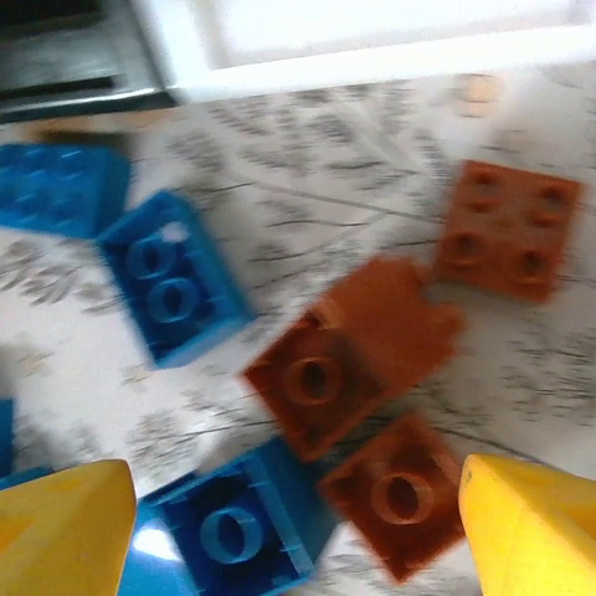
(1) Loading items starting from the right side of the image, is the orange lego at pixel (371,338) loaded after or before the orange-brown lego at pixel (502,245)?
Solution: after
(2) Keeping the blue lego at pixel (184,298) visible while masking the orange lego at pixel (371,338), from which side of the image should a card slide in: left or right?
Solution: right
(3) From the camera's view, does putting your hand on the right side of the blue lego at pixel (184,298) and pushing move the blue lego at pixel (184,298) toward the orange-brown lego at pixel (502,245)?
Solution: no
